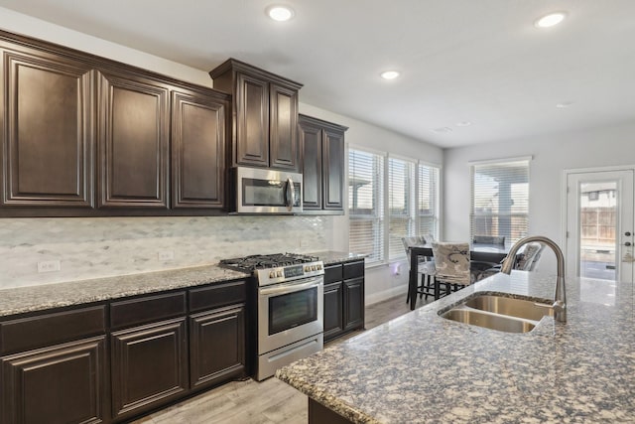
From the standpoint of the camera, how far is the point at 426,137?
5.78 m

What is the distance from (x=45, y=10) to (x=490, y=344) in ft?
10.3

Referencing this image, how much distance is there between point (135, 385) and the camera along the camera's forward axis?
7.18 feet

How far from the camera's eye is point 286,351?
2.94 metres

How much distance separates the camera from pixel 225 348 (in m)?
2.62

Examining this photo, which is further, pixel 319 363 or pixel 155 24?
pixel 155 24

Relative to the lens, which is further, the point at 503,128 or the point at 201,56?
the point at 503,128

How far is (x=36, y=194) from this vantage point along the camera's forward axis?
2.01m

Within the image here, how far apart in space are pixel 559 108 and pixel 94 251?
516 centimetres

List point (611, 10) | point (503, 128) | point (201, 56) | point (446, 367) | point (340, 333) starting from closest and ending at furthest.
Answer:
point (446, 367)
point (611, 10)
point (201, 56)
point (340, 333)
point (503, 128)

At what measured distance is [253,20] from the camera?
2.30 meters

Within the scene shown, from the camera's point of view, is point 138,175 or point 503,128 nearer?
point 138,175

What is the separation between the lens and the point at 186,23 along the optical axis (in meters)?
2.34

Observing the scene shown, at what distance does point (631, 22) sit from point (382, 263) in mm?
3745

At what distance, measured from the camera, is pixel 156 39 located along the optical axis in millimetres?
2559

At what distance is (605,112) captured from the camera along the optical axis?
433 cm

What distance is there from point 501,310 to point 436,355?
106cm

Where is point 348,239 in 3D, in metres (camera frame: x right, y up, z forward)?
(0.43, -0.38, 4.64)

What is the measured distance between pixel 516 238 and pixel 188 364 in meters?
5.56

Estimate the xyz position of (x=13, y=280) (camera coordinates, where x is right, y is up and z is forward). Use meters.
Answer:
(-1.97, -0.44, 2.20)

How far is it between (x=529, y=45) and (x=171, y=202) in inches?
118

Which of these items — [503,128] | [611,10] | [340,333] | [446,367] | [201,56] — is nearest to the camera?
[446,367]

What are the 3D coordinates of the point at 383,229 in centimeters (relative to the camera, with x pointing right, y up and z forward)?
(102, -27, 521)
